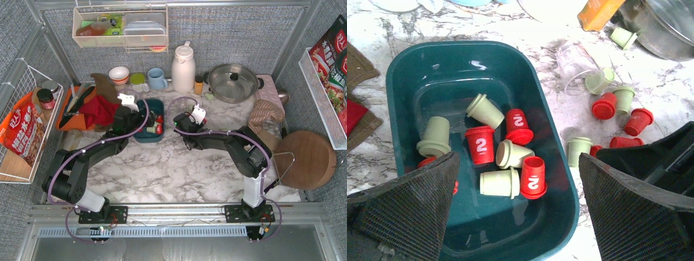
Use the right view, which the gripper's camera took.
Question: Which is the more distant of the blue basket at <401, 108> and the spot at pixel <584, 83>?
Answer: In this photo, of the blue basket at <401, 108> and the spot at pixel <584, 83>, the more distant one is the spot at pixel <584, 83>.

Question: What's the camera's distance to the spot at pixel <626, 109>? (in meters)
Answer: Relative to the camera, the spot at pixel <626, 109> sits at a depth of 0.350m.

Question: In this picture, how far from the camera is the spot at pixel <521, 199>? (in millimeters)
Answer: From the lens, the spot at pixel <521, 199> is about 264mm away.

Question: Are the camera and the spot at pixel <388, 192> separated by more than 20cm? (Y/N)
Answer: N

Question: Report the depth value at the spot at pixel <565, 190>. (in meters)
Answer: From the lens, the spot at pixel <565, 190> is about 0.232m away.

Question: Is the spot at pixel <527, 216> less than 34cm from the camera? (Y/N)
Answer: Y

